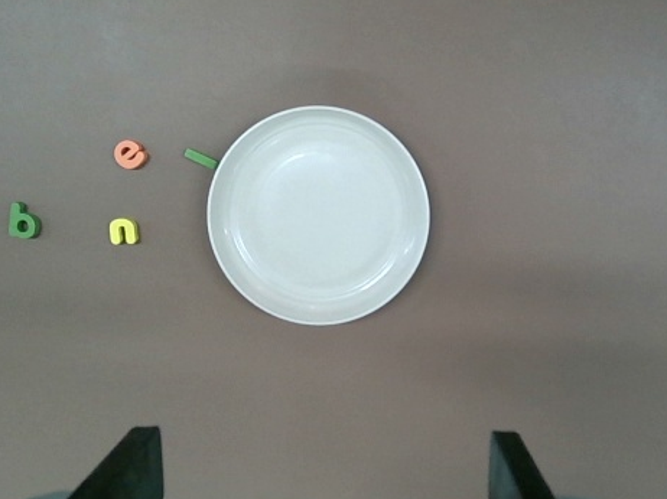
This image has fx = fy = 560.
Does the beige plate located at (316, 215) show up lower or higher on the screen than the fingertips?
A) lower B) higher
B) higher
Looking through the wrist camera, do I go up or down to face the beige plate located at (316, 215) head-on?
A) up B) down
A) up
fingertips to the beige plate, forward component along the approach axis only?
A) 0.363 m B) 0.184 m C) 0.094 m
A) 0.363 m
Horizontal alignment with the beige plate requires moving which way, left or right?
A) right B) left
B) left
